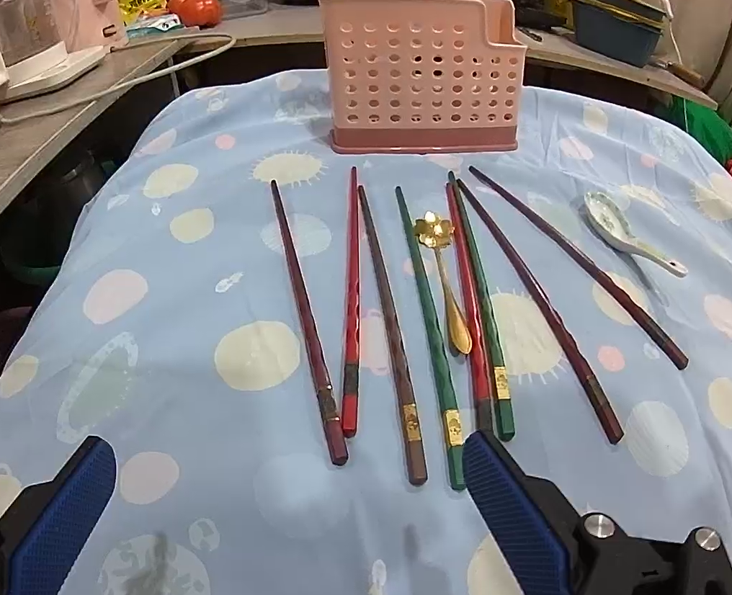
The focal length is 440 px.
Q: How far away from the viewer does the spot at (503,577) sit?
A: 155mm
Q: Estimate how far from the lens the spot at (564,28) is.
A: 852mm
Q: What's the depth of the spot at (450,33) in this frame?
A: 323mm
